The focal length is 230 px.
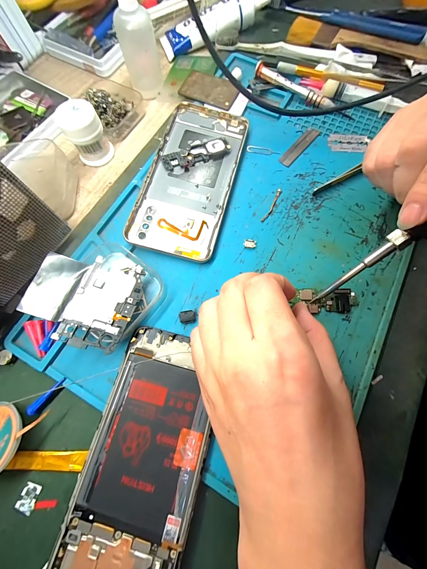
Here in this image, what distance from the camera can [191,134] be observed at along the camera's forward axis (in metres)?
0.228

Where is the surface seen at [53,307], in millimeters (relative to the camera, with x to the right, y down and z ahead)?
(-112, 16, 159)

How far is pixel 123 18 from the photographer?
0.204 meters

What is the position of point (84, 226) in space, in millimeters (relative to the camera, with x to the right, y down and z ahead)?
(-117, -53, 209)

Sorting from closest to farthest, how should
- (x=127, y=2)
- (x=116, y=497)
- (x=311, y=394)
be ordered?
(x=311, y=394), (x=116, y=497), (x=127, y=2)

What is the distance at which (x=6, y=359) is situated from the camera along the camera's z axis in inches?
6.58

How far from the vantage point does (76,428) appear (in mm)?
159

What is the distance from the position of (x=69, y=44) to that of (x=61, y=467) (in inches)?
16.62

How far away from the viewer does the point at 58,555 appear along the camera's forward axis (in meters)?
0.131

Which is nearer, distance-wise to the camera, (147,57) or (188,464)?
(188,464)

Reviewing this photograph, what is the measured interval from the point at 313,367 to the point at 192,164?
0.201 m

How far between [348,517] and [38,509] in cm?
17.9

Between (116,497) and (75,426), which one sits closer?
(116,497)

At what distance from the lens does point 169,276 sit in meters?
0.190

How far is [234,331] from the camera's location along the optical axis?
12.1 cm

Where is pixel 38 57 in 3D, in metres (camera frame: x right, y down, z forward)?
(-0.215, -0.280, 0.281)

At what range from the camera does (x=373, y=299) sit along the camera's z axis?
0.181m

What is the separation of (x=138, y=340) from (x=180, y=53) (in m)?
0.334

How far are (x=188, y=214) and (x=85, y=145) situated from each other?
11.6 centimetres

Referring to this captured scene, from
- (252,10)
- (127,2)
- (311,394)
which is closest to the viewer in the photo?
(311,394)

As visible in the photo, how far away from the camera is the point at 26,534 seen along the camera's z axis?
140mm

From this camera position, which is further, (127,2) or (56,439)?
(127,2)

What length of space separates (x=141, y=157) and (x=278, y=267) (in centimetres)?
17.6
